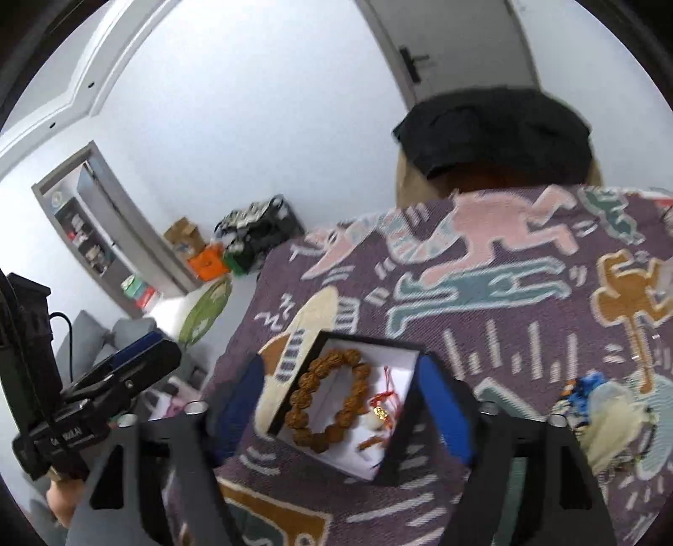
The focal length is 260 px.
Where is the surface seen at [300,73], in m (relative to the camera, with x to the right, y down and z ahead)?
(-0.233, -1.266, 1.116)

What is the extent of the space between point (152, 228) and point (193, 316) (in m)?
1.03

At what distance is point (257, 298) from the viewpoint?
0.43m

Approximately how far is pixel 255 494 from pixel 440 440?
19.6 cm

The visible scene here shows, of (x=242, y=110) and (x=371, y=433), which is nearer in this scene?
(x=371, y=433)

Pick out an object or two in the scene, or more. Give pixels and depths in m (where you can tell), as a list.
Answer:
- charm (380, 410): 0.216 m
- box (403, 437): 0.171 m
- bracelet (328, 398)

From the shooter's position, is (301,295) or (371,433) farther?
(301,295)

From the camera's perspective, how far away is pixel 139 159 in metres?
1.61

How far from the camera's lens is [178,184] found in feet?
5.95

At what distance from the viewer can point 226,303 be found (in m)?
2.01

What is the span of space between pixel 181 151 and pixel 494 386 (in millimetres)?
2298

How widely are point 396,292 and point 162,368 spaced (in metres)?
0.27

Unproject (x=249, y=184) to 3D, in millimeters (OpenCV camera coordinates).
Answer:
(-684, -787, 1753)

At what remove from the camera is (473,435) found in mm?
61

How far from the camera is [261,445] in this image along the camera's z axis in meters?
0.24

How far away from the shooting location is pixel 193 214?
205.6 cm

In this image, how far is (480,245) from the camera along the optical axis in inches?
12.36

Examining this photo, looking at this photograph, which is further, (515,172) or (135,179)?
(135,179)
